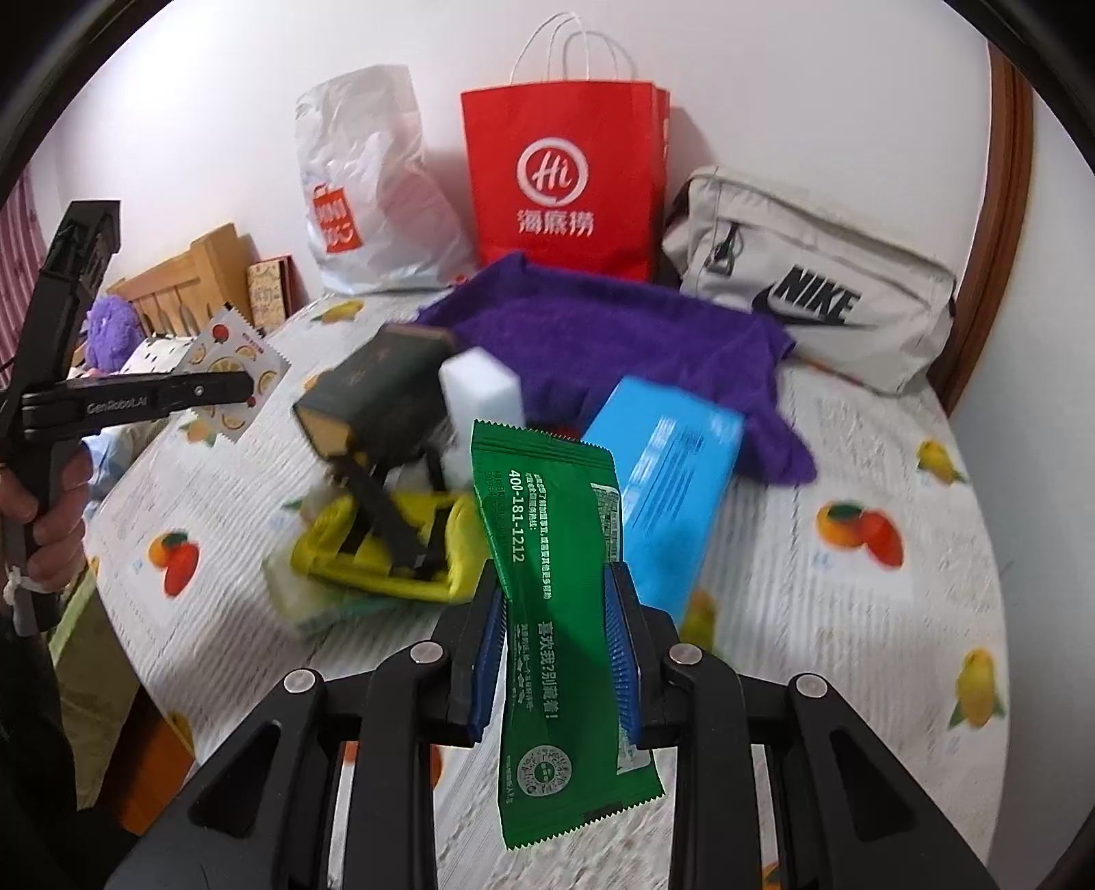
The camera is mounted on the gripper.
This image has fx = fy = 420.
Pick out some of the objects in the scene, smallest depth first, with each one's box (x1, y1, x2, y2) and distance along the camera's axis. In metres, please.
- yellow plastic object: [291, 491, 489, 603], 0.195 m
- blue box: [584, 377, 745, 626], 0.225 m
- white Nike bag: [663, 166, 956, 393], 0.326 m
- red paper bag: [462, 80, 668, 281], 0.397 m
- purple cloth: [417, 254, 816, 484], 0.413 m
- white plastic bag: [296, 66, 474, 294], 0.418 m

